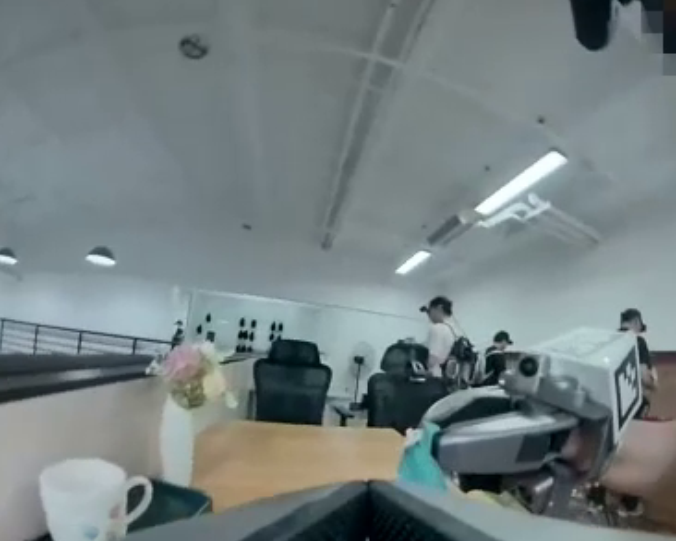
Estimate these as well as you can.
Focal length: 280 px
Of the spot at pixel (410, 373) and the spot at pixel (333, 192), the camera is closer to the spot at pixel (410, 373).
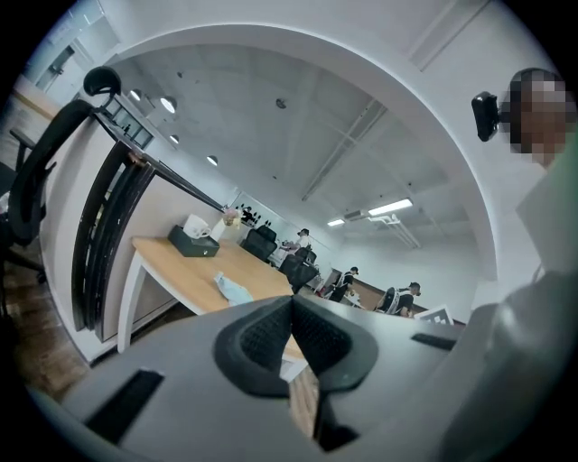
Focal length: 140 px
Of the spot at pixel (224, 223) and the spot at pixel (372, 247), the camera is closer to the spot at pixel (224, 223).
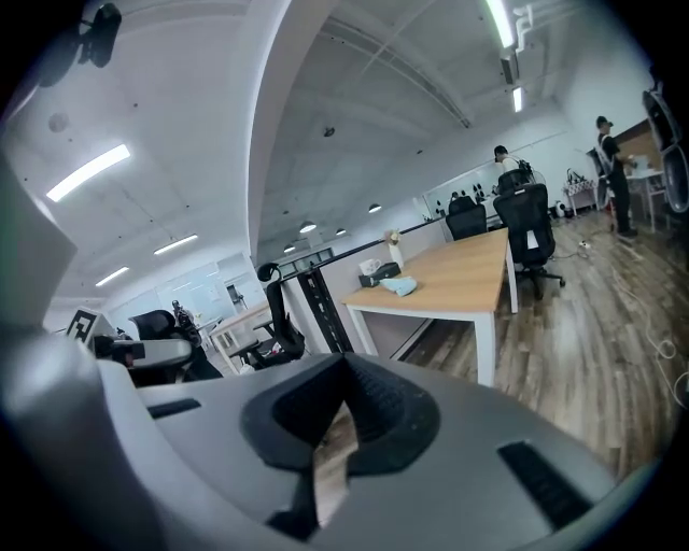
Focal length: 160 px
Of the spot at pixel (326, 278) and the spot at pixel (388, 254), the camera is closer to the spot at pixel (326, 278).
